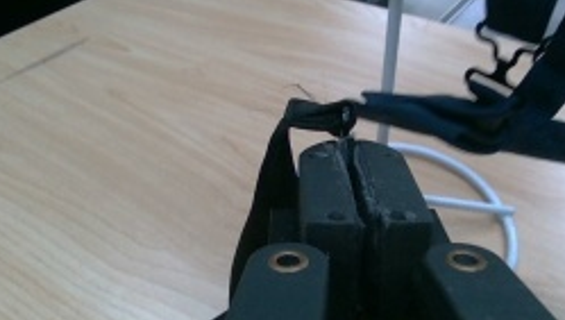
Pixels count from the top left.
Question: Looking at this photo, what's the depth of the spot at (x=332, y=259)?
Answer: ~0.081 meters

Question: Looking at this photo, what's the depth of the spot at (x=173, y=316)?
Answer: ~0.246 meters

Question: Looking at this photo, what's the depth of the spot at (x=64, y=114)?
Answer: ~0.378 meters

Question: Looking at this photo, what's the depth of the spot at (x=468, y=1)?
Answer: ~2.000 meters

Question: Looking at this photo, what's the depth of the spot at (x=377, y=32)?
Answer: ~0.452 meters

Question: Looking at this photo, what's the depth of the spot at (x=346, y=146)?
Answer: ~0.120 meters

